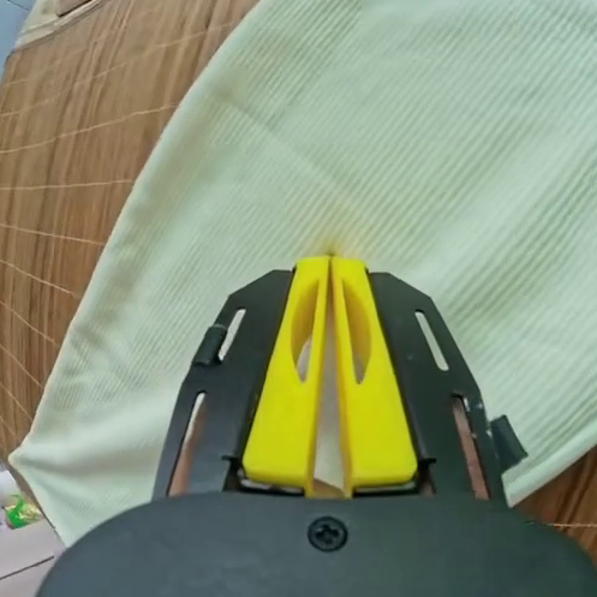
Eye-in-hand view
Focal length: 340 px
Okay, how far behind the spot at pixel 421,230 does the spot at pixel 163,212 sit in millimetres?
Roughly 78 mm farther from the camera.
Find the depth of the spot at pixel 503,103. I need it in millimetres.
Approximately 143 mm.
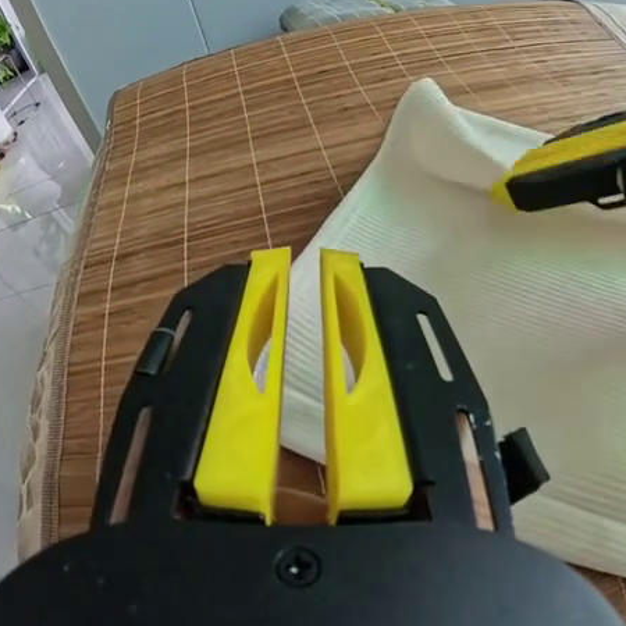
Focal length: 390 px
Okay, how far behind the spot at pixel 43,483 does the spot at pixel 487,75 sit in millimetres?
Roughly 186 mm farther from the camera.
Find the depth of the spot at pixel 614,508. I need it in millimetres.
Approximately 197 mm.
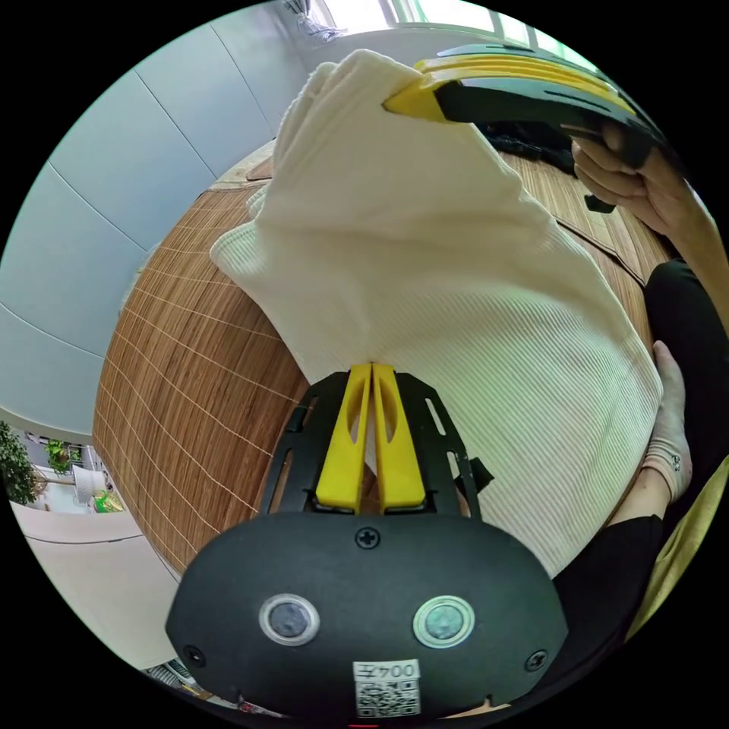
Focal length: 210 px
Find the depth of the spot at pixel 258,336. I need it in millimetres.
Approximately 275 mm.
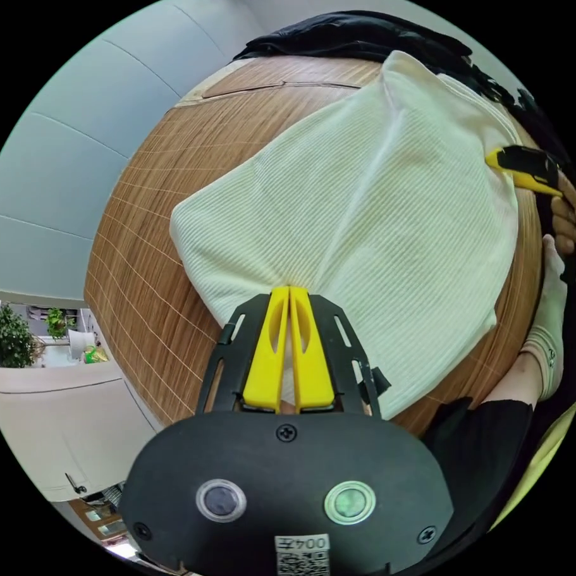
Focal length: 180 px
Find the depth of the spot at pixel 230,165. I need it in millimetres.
Approximately 290 mm.
